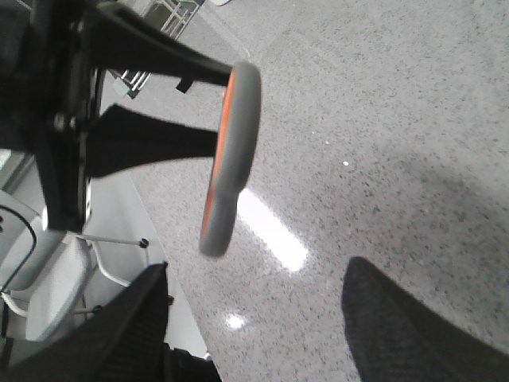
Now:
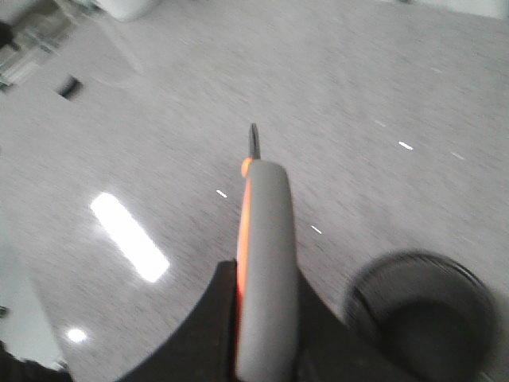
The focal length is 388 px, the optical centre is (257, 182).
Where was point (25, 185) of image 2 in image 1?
[158, 179]
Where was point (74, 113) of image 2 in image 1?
[191, 105]
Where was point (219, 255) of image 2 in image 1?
[351, 234]
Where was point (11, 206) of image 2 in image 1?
[149, 201]
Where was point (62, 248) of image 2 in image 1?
[195, 237]
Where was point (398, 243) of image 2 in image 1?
out of view
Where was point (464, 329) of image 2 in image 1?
out of view
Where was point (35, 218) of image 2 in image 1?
[169, 210]
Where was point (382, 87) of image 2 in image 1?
out of view
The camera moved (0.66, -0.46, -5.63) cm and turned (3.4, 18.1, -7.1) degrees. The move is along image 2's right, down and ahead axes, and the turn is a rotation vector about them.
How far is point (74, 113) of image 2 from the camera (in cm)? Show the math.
Same point in image 1: (191, 105)
Lens distortion: small
Without the rotation = (191, 105) rotated by (-3.4, -18.1, 7.1) degrees = (65, 105)
Disparity in x = 65 − 74 = -9 px, too small to triangulate
Depth by eye ≈ 75.6 cm
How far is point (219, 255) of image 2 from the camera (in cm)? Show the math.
Same point in image 1: (351, 234)
Lens distortion: small
Without the rotation = (351, 234) rotated by (-3.4, -18.1, 7.1) degrees = (219, 260)
Disparity in y = 260 − 255 = 5 px, too small to triangulate
Depth by eye ≈ 44.0 cm
